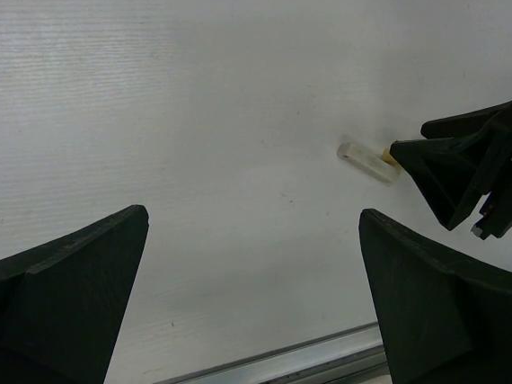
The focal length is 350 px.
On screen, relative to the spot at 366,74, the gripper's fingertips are lower.
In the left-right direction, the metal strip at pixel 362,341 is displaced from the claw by 95 mm right.
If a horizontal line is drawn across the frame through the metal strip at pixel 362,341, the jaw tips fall above it.
